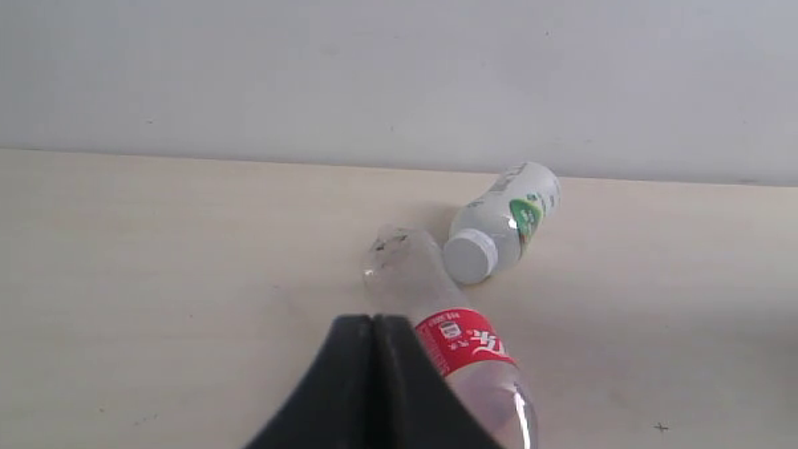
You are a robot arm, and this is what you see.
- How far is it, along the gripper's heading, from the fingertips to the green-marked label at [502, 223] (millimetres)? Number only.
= 388
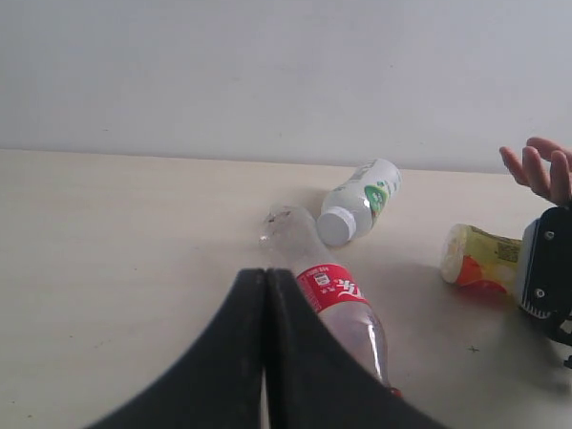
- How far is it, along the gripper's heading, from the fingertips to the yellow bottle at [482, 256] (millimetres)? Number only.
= 308
